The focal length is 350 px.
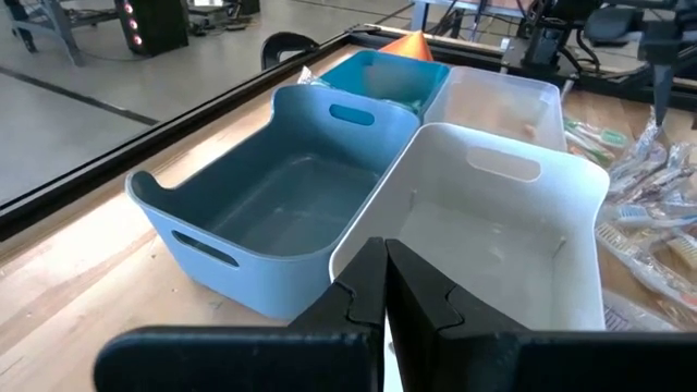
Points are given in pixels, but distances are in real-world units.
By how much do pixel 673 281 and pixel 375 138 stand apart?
0.255m

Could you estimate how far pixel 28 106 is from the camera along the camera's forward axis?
2199mm

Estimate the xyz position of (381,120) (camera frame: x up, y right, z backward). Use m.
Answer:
(0.072, 0.029, -0.326)

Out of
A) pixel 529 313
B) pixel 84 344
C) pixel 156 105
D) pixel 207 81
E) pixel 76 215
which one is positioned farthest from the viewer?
pixel 207 81

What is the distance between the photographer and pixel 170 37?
314.6 cm

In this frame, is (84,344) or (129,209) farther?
(129,209)

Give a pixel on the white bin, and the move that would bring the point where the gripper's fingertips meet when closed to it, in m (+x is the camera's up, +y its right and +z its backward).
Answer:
[501, 219], offset (0.001, 0.123, -0.200)

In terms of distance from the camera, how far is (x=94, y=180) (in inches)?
12.83

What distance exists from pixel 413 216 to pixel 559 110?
20.2cm

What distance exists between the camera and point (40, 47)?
296.1 centimetres

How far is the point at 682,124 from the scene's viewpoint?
514 millimetres

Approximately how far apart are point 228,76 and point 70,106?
1058 mm

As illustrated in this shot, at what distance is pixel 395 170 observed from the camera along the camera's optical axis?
0.241 m

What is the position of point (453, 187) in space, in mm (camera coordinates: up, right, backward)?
(10, 91, -313)

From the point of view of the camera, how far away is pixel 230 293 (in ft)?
0.762

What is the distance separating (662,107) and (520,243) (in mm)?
204

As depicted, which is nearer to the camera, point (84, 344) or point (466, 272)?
point (84, 344)

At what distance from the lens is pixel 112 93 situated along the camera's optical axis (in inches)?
95.39
